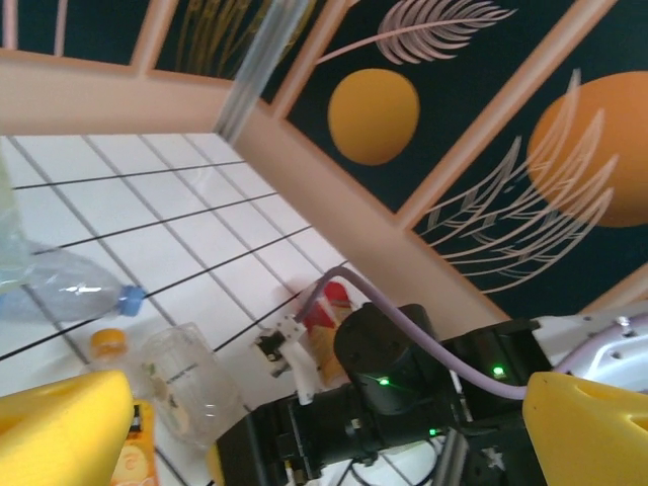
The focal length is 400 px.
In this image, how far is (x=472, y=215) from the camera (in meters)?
0.719

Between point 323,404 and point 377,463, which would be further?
point 377,463

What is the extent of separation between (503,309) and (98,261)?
2.169 feet

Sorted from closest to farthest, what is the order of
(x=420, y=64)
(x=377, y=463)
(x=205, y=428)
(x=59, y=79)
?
(x=205, y=428), (x=377, y=463), (x=59, y=79), (x=420, y=64)

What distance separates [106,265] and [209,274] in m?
0.128

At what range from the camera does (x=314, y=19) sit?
758 mm

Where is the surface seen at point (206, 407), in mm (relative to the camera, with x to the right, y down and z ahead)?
(-119, 167, 410)

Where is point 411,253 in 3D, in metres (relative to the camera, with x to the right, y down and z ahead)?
(0.176, 0.016, 0.788)

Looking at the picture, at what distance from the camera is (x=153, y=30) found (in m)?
0.596

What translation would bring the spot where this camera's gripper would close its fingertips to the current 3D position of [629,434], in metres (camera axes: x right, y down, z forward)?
(0.049, -0.003, -0.029)

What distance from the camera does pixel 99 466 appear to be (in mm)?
83

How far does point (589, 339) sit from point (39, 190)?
0.591 meters

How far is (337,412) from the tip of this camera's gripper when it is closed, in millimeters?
246

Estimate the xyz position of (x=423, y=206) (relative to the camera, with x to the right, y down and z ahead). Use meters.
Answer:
(0.192, -0.074, 0.755)

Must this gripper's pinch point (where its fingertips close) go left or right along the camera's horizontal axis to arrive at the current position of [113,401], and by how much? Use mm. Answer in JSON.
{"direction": "left", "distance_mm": 47}

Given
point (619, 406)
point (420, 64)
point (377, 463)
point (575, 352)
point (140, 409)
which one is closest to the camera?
point (619, 406)

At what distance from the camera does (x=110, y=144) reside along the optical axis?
0.629 meters

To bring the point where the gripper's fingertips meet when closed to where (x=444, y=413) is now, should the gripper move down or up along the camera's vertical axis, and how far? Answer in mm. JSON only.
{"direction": "down", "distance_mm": 87}

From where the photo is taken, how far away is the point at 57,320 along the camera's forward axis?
1.274 ft

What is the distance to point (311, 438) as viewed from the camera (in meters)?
0.317

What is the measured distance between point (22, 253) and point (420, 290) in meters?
0.721

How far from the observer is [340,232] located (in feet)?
2.766

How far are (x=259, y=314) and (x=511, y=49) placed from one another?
0.562 m

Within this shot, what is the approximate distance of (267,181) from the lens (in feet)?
2.930

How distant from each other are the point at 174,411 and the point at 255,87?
2.185 ft

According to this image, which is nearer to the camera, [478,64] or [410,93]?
[478,64]

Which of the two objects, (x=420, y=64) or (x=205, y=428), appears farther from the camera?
(x=420, y=64)
